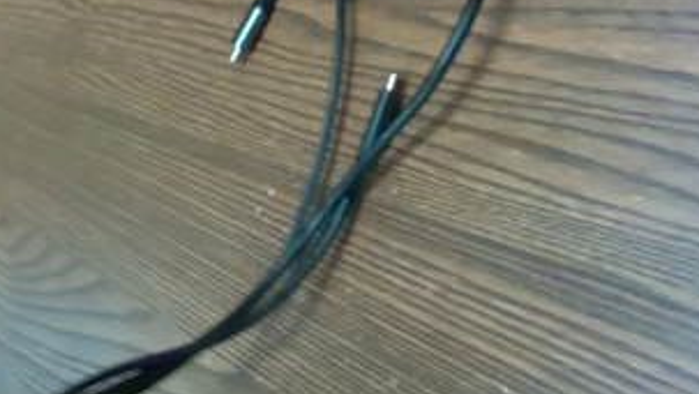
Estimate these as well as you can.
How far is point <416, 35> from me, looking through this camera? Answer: 0.291 meters
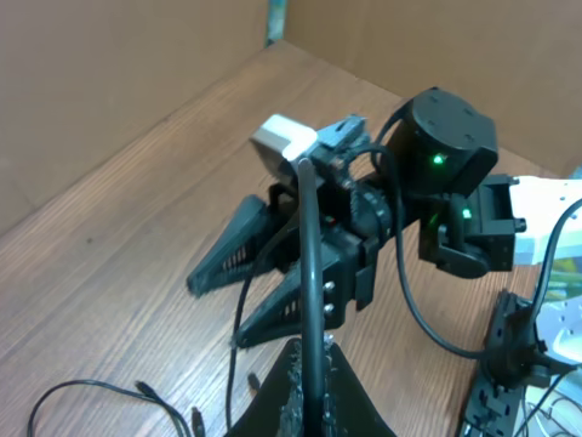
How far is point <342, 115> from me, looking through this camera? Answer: 0.933 meters
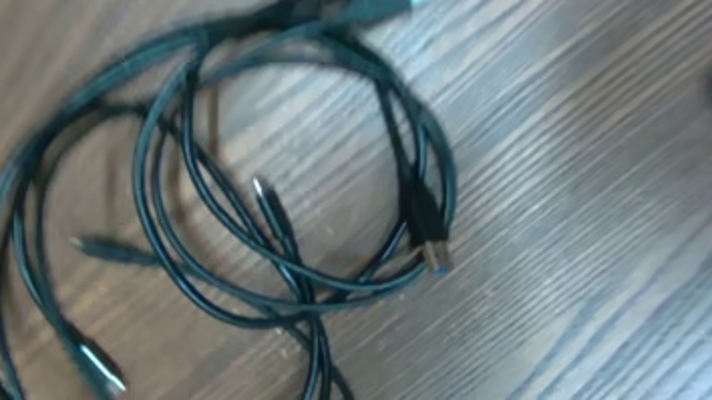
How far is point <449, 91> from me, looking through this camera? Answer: 0.292 meters
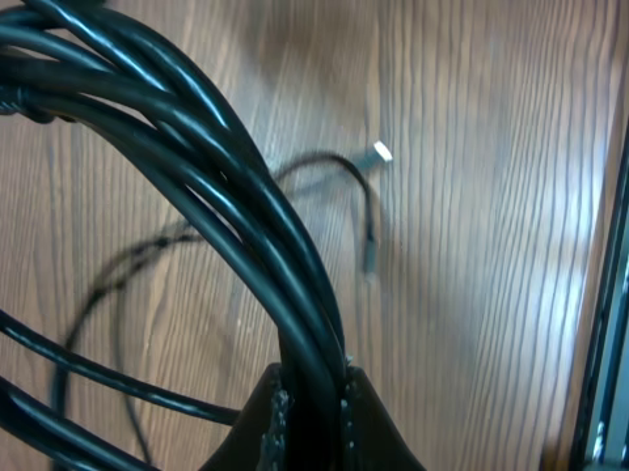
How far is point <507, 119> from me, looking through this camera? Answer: 0.337 meters
